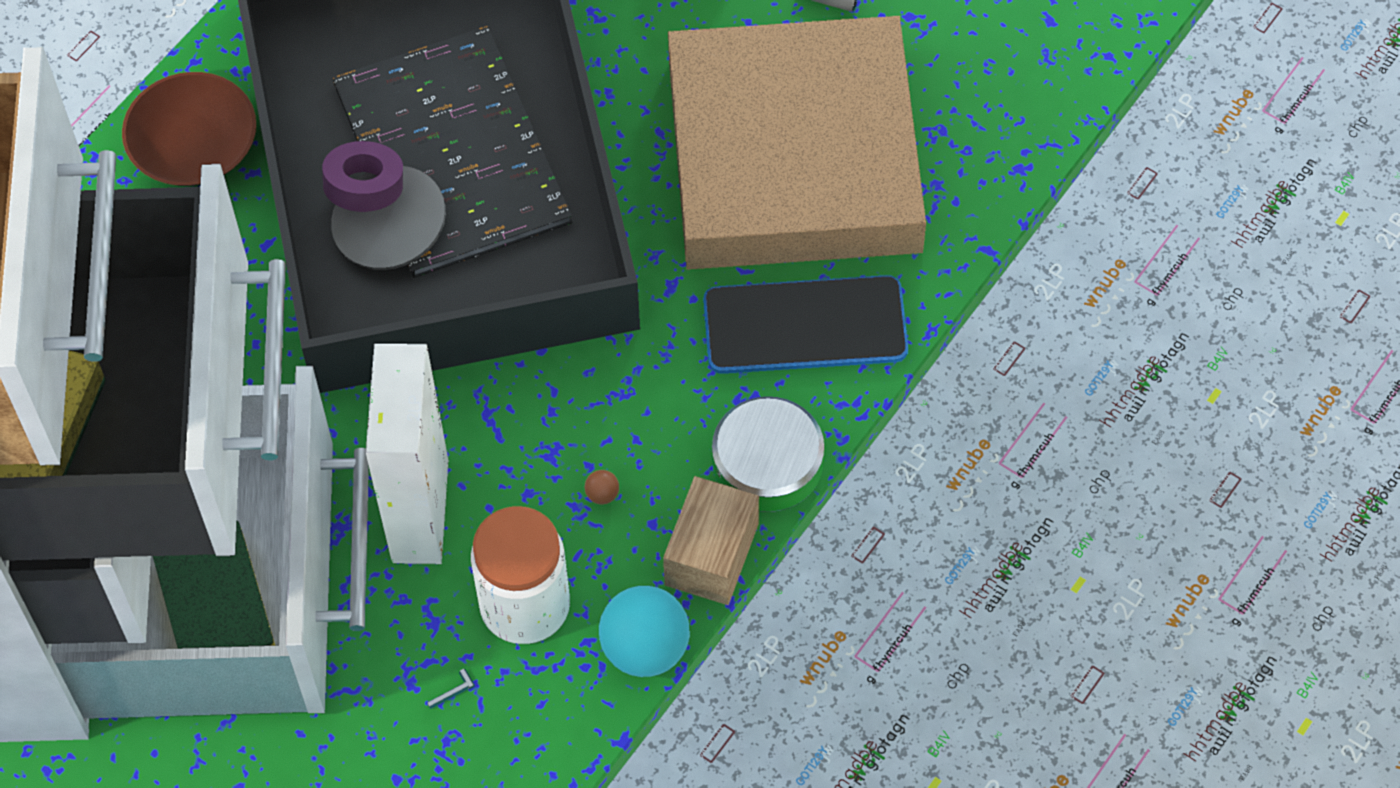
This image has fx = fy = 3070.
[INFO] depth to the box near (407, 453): 2.15 m
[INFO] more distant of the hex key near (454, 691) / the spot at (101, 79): The spot at (101, 79)
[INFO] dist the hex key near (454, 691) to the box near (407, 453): 0.21 m
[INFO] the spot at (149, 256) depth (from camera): 2.08 m
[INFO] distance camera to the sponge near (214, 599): 2.27 m
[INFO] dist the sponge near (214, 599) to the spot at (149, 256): 0.31 m
